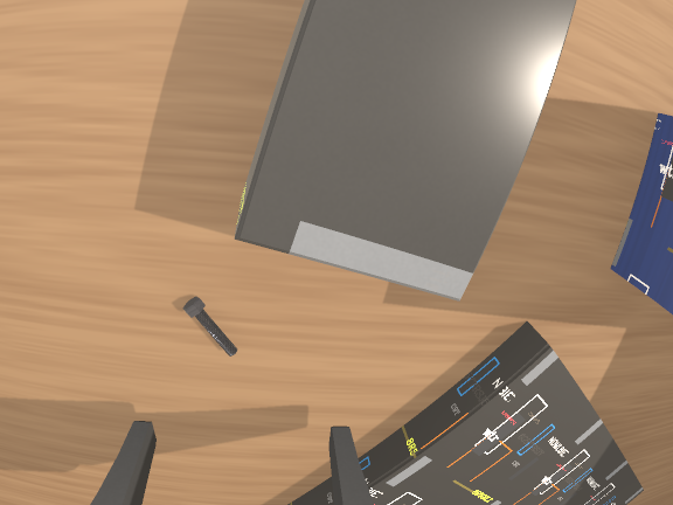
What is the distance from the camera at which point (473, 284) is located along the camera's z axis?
0.11 m

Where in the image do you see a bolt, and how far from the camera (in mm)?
(209, 324), 102 mm

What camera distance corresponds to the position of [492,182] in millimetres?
73

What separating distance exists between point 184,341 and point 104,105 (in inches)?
2.46

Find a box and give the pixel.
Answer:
(403, 124)

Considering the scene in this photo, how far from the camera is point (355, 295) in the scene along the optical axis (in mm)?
109

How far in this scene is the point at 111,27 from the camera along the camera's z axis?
0.07 metres

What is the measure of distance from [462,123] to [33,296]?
0.11m

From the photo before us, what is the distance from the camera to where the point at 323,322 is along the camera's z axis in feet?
0.36

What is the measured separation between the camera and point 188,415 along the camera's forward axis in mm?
117

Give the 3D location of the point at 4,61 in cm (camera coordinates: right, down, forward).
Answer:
(-7.5, -4.5, 7.2)

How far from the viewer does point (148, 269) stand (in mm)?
98

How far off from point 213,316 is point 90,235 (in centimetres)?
3.7

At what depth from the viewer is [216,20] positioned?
0.08 metres

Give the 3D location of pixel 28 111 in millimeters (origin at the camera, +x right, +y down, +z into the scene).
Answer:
(-69, -33, 78)

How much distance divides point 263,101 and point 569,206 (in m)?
0.09
